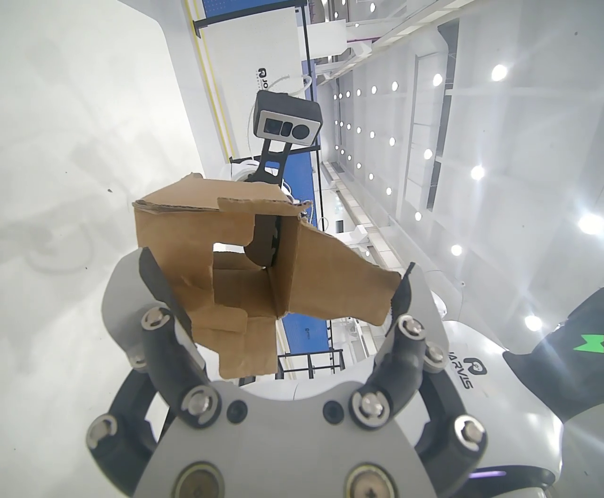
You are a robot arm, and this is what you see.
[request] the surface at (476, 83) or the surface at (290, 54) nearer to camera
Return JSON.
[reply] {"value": "surface at (290, 54)"}
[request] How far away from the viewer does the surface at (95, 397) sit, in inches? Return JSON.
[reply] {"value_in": 9.5}
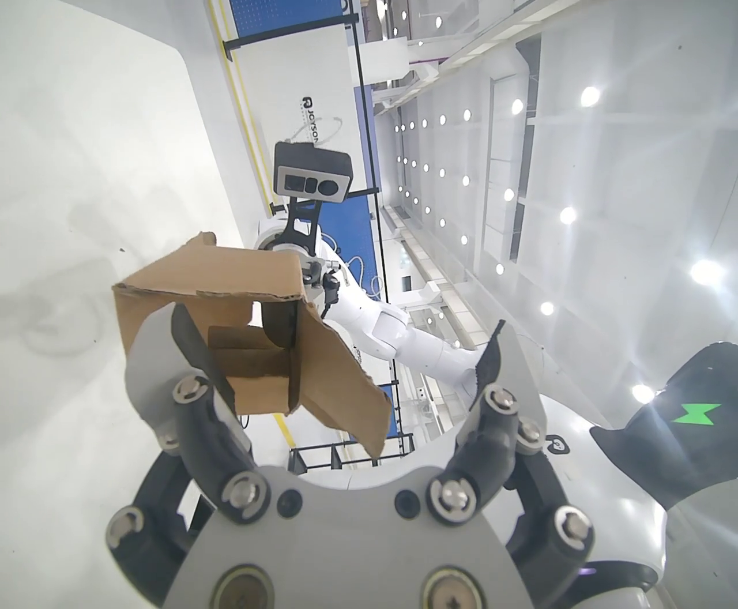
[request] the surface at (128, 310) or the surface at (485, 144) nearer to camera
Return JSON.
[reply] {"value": "surface at (128, 310)"}
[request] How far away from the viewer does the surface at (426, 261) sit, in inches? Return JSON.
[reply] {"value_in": 268.1}
